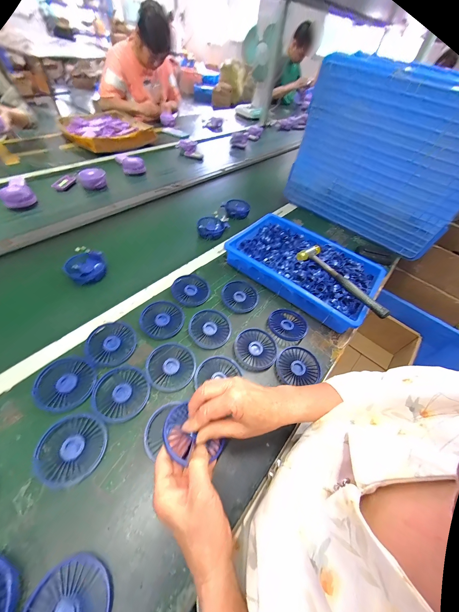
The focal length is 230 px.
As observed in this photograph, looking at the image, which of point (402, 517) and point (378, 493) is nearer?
point (402, 517)

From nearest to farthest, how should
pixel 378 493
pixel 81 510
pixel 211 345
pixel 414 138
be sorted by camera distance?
pixel 378 493
pixel 81 510
pixel 211 345
pixel 414 138

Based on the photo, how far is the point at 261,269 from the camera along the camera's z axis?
0.549 m

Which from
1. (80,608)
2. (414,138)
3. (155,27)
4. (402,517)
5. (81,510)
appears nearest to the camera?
(402,517)

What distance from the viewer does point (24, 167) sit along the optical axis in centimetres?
94.2

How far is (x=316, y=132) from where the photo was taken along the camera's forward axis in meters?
0.713

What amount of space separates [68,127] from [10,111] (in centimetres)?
22.8

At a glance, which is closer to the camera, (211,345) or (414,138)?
(211,345)

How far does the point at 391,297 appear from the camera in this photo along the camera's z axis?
866mm

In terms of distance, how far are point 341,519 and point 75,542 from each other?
318 mm

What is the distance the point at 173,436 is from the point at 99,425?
0.436ft

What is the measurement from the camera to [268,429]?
298mm

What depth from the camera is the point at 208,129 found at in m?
1.397

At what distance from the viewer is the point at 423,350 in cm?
87.3

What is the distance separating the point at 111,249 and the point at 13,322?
383mm

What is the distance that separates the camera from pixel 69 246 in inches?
30.45

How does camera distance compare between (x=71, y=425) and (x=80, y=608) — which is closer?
(x=80, y=608)

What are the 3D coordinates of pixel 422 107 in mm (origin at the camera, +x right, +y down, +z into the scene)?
(471, -486, 557)

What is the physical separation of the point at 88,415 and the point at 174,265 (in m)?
0.737

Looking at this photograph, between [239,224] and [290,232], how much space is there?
0.207 metres

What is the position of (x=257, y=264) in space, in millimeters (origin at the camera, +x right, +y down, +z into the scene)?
(68, -100, 549)

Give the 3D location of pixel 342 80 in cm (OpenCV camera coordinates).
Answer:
(30.2, -60.4, 60.9)

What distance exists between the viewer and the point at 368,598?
0.148 m
